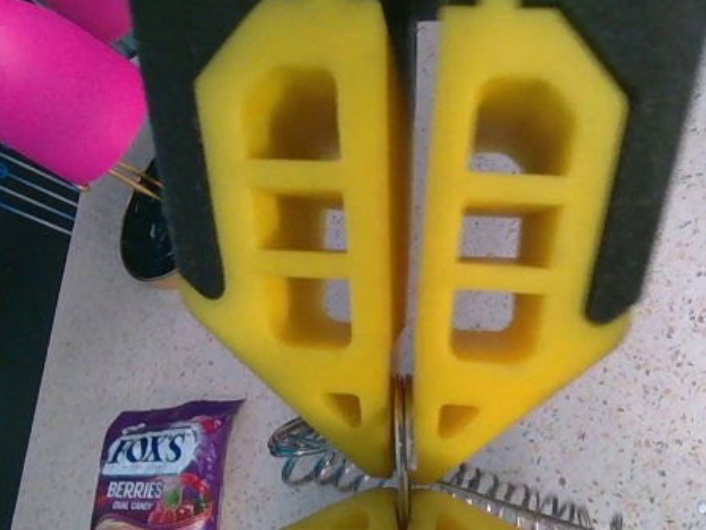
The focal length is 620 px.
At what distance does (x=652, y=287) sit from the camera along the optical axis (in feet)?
0.967

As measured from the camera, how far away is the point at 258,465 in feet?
1.341

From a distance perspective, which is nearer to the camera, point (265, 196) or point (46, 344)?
point (265, 196)

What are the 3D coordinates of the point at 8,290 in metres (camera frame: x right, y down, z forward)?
(-0.341, 0.026, 0.633)

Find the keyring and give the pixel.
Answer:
[401,426]

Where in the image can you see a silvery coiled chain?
[531, 503]

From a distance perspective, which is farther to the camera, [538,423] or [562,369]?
[538,423]

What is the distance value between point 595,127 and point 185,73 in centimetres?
4.2

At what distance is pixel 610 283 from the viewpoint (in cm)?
6.7

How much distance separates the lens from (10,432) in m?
0.590

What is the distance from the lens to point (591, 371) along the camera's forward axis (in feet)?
0.977

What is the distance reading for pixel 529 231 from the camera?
0.073m

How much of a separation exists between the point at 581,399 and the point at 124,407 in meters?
0.386

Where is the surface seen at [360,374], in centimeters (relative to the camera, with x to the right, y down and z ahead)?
(0.1, 1.4, 7.7)

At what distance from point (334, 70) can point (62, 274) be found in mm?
692

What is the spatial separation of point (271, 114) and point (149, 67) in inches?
0.52

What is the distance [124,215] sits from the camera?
603 millimetres

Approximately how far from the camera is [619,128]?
60 millimetres
